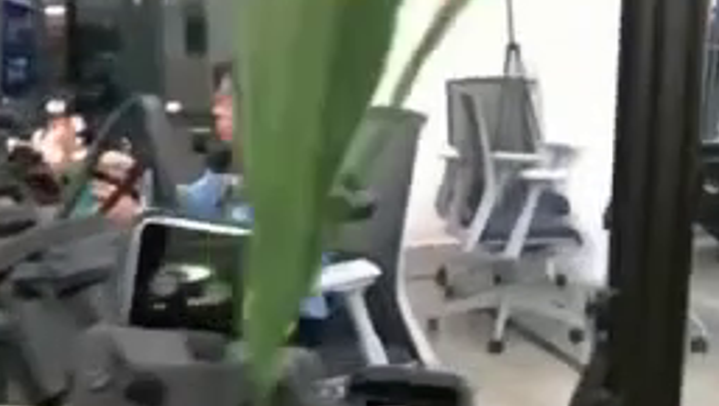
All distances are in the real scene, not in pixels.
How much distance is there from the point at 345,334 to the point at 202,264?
1.633 m

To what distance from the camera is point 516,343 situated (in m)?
3.687

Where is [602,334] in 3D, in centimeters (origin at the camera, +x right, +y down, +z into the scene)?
(13.3, 7.4, 50.8)

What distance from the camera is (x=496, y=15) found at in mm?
4379

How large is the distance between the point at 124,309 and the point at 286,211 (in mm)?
137

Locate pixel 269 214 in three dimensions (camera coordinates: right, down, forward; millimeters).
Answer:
(-18, 2, 176)

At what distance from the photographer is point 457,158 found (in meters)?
4.192

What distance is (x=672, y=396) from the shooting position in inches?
20.00

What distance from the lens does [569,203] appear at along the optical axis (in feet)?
13.017

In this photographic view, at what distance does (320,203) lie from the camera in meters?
0.173

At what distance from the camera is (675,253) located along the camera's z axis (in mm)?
497

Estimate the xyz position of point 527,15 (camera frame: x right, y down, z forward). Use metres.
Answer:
(0.756, -0.847, 4.337)

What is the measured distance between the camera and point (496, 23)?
14.374ft

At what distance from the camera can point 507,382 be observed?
326.7 cm
